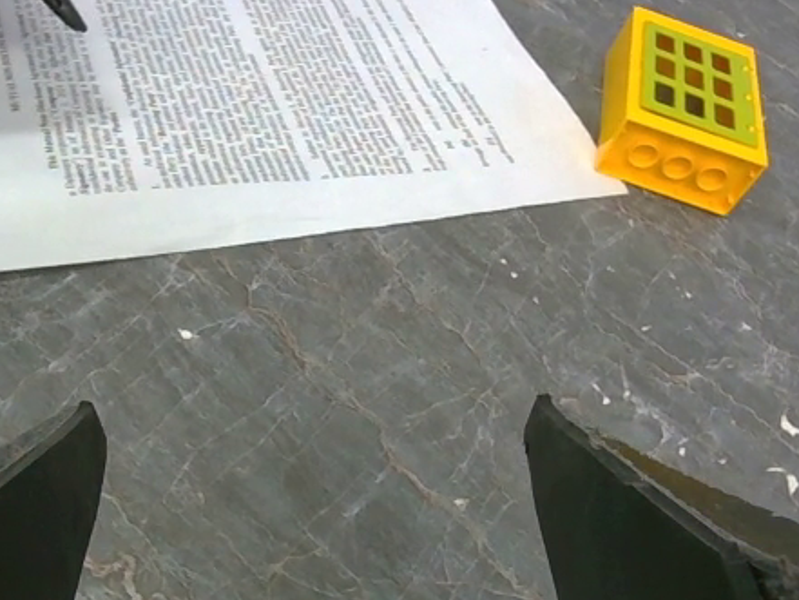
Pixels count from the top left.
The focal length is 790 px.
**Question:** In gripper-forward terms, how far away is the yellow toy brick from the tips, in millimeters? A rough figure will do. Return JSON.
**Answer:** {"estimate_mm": 193}

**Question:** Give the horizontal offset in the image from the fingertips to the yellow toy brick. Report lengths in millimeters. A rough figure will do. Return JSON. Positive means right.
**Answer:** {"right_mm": 154}

